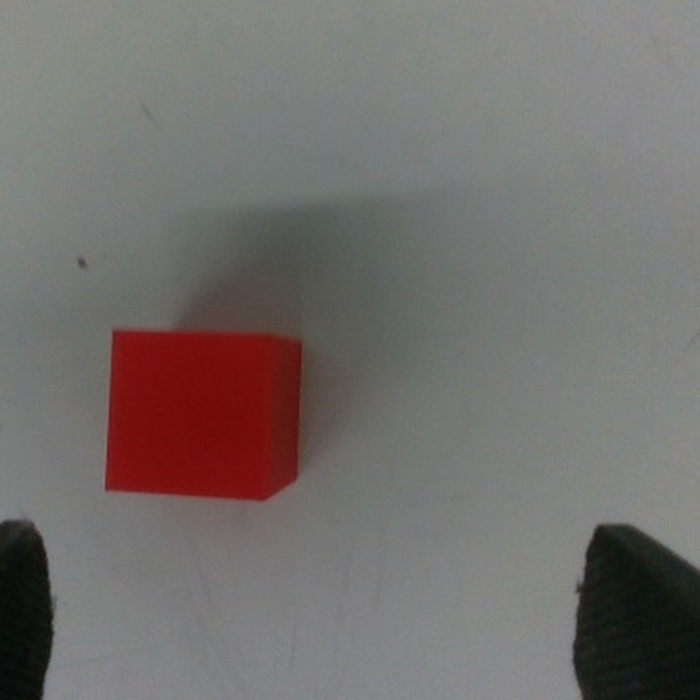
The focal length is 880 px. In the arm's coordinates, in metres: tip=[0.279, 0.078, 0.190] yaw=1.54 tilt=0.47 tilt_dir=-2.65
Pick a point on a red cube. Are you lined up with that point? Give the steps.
Red cube: at (203, 385)
Where the gripper would land: (416, 470)
Error right in the picture: about -0.054 m
Error up in the picture: about 0.027 m
Picture right, in the arm's axes = (cos(yaw), sin(yaw)) = (cos(1.54), sin(1.54)) = (0.031, 1.000)
Picture up, in the arm's axes = (-sin(yaw), cos(yaw)) = (-1.000, 0.031)
Move = error right * picture right + error up * picture up = -0.054 * (0.031, 1.000) + 0.027 * (-1.000, 0.031) = (-0.029, -0.053) m
Goal = tip + move = (0.279, 0.078) + (-0.029, -0.053) = (0.250, 0.025) m
Length of the move = sqrt((-0.029)^2 + (-0.053)^2) = 0.060 m
Lined up (within 0.02 m)? 0.060 >= 0.02, so no
